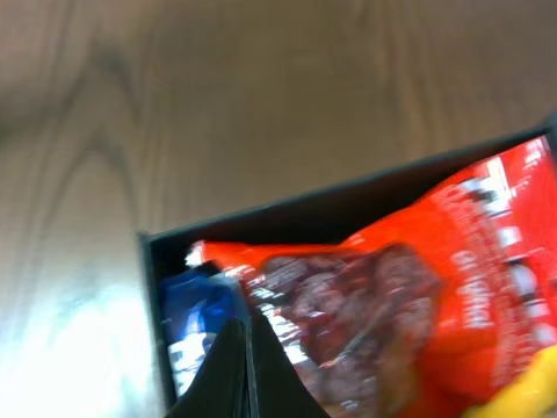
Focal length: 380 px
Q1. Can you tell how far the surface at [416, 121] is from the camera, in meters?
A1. The surface at [416, 121] sits about 0.264 meters away.

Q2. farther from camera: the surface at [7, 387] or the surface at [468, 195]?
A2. The surface at [7, 387] is the farther one.

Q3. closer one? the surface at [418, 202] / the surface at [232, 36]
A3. I'd say the surface at [418, 202].

